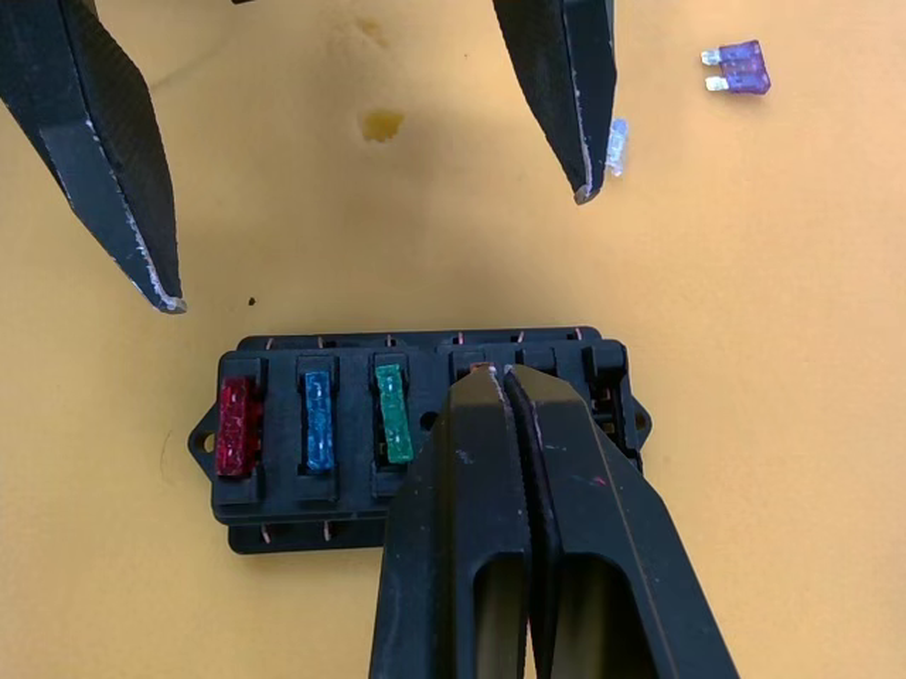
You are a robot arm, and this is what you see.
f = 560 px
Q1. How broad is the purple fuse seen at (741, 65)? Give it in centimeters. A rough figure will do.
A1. Close to 2 centimeters.

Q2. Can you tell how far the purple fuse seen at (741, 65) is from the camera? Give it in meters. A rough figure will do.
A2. Estimated at 0.18 meters.

